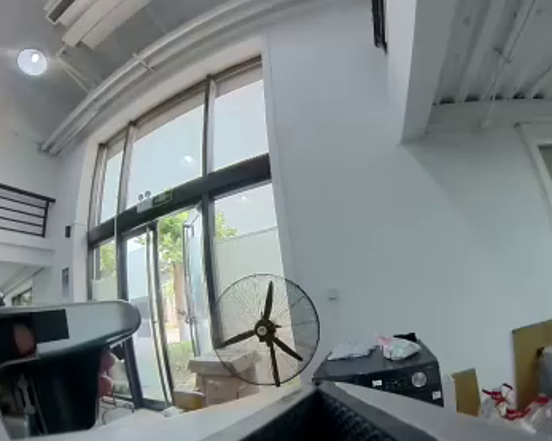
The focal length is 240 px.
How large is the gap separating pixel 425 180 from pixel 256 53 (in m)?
3.358

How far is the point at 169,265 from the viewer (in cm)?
334.2

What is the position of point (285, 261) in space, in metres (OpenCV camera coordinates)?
(0.084, 0.380, 2.213)

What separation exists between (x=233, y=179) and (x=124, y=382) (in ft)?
12.449

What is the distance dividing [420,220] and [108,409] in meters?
5.217

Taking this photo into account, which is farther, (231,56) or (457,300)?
(231,56)

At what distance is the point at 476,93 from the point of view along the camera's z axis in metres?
1.692

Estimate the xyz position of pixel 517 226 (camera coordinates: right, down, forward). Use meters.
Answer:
(2.037, -0.054, 1.463)

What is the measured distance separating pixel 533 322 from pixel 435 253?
1.106 m

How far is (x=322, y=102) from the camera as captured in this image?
251.4cm

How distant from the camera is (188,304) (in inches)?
119.42

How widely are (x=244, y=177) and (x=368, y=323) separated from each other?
86.45 inches

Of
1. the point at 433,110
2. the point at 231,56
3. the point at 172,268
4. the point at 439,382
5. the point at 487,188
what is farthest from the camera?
the point at 231,56

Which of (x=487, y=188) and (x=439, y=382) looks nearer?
(x=439, y=382)

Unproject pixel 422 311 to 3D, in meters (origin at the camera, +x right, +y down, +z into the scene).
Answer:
(1.186, 0.709, 1.626)

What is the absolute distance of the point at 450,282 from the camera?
1.594 metres

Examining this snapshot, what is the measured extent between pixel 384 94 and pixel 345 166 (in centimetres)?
91.1

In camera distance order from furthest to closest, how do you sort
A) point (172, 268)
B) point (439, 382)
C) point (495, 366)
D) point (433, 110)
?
point (172, 268) → point (433, 110) → point (495, 366) → point (439, 382)

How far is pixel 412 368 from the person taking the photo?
0.868 meters

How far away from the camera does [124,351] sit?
3325 millimetres

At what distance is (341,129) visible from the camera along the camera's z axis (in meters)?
2.337

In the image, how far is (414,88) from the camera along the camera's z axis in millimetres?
1416

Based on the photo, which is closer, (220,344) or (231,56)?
(220,344)
